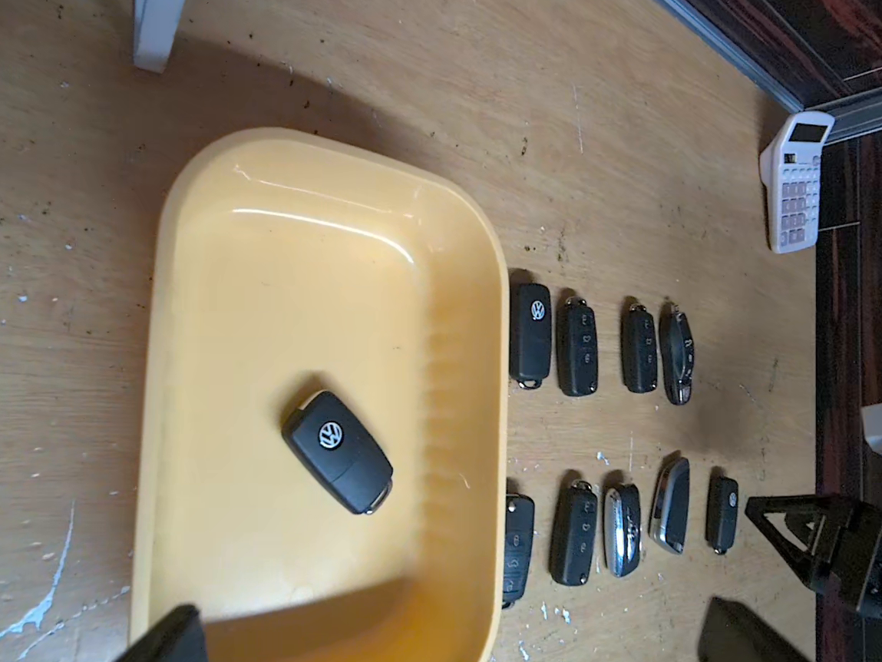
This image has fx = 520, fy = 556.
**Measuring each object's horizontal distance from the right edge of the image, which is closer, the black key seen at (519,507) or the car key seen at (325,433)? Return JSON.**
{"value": "the black key"}

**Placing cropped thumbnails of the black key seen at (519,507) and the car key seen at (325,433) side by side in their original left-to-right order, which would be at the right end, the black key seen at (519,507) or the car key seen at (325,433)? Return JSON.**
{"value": "the black key"}

